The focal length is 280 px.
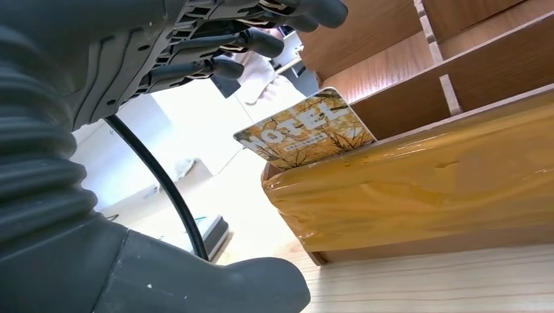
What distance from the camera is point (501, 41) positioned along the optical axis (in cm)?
12.4

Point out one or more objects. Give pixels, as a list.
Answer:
- hotel card (304, 130)
- box (418, 189)
